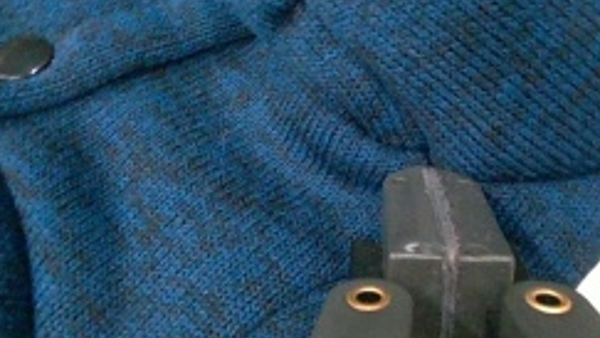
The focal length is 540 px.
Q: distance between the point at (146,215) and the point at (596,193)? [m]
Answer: My estimate is 0.093 m.
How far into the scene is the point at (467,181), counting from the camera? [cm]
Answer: Roughly 9.7 cm.
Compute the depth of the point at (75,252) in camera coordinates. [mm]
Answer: That's 119 mm.
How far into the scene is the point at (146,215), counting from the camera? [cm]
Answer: Depth: 12.1 cm.
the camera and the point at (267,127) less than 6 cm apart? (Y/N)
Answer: N
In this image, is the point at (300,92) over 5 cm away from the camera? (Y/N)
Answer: Y
